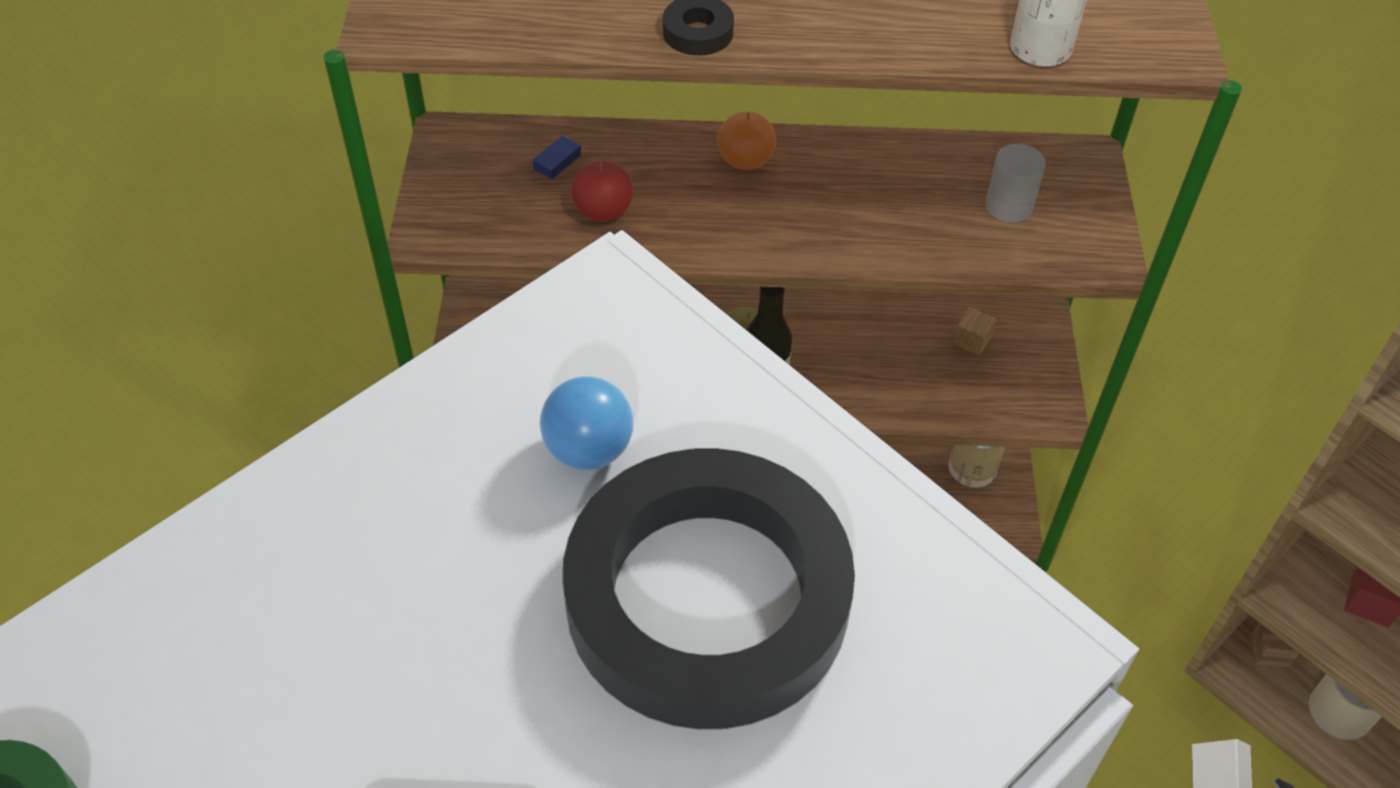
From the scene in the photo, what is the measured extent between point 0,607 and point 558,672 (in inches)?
70.58

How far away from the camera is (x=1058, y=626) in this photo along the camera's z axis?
1.892 feet

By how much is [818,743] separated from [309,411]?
1.870 m

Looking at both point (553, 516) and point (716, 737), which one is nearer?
point (716, 737)

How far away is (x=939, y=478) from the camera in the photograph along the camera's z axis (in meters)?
2.207

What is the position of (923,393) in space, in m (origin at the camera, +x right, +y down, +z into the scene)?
(0.300, -0.001, 1.929)

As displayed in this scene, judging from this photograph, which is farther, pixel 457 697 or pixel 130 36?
pixel 130 36

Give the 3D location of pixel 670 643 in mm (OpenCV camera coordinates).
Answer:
(-12, 99, 570)

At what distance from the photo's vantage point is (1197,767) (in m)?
1.033

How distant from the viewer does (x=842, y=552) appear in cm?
56.8

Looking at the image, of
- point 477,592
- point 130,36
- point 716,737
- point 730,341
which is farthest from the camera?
point 130,36

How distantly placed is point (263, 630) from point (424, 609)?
0.063 metres

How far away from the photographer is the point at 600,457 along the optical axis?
0.598m

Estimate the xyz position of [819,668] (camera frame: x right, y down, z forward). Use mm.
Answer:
(45, 104, 547)

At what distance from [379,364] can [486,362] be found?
1748 millimetres

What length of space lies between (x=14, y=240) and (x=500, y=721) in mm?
2287

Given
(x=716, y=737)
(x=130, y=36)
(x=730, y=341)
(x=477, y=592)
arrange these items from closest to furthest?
(x=716, y=737) < (x=477, y=592) < (x=730, y=341) < (x=130, y=36)

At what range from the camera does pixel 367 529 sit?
0.600 m

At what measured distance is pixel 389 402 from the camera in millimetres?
640

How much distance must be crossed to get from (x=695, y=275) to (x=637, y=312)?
3.234ft

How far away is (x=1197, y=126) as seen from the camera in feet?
8.951

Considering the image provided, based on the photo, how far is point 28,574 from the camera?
2.102 m
